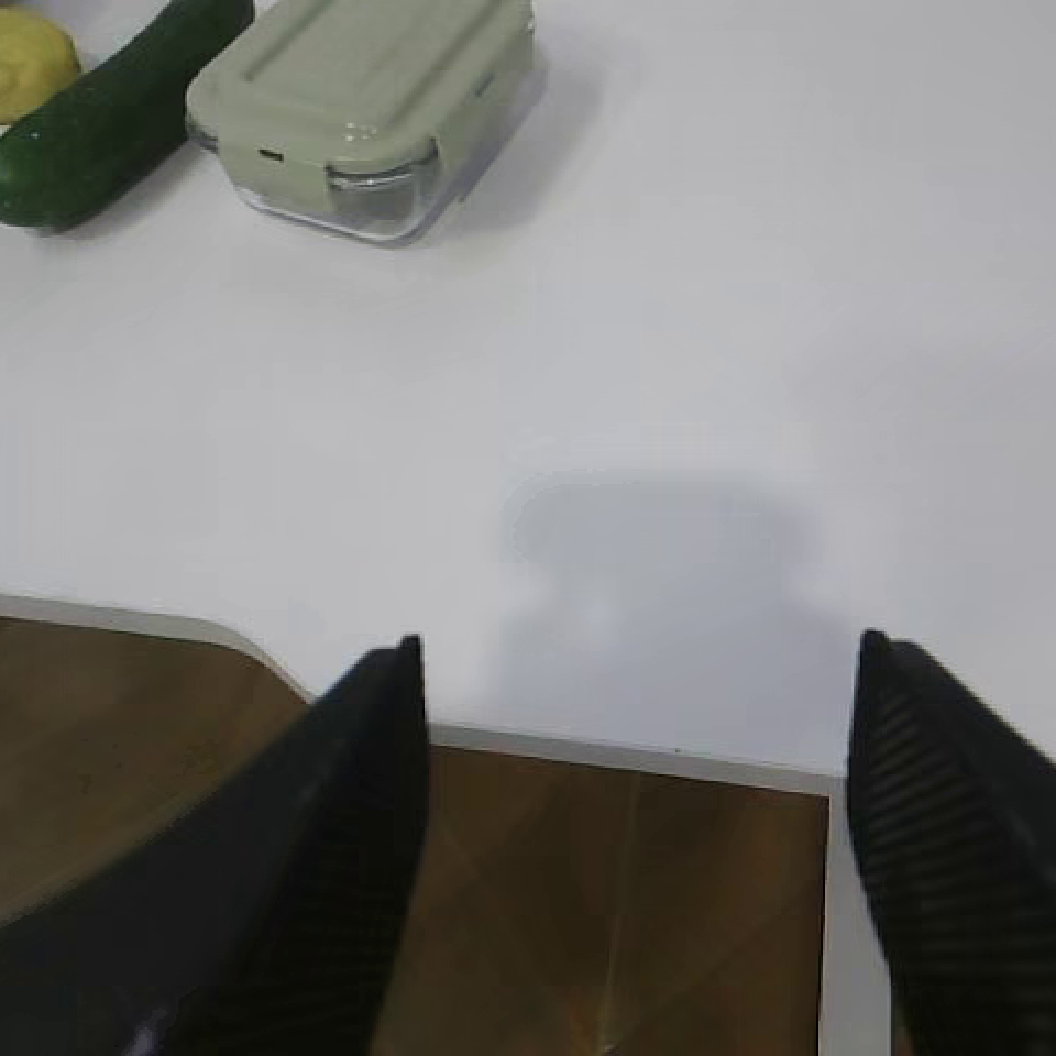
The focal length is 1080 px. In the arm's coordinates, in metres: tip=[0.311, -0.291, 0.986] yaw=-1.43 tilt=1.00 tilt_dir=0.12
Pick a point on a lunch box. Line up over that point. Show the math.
Lunch box: at (366, 97)
Where the gripper would land: (592, 986)
Error right in the picture: about -0.087 m
Error up in the picture: about 0.296 m
Picture right, in the arm's axes = (cos(yaw), sin(yaw)) = (cos(-1.43), sin(-1.43)) = (0.140, -0.990)
Picture up, in the arm's axes = (-sin(yaw), cos(yaw)) = (0.990, 0.140)
Move = error right * picture right + error up * picture up = -0.087 * (0.140, -0.990) + 0.296 * (0.990, 0.140) = (0.281, 0.128) m
Goal = tip + move = (0.311, -0.291) + (0.281, 0.128) = (0.592, -0.163) m
Distance to move = sqrt(0.281^2 + 0.128^2) = 0.309 m
Already lined up (within 0.02 m)? 0.309 >= 0.02, so no
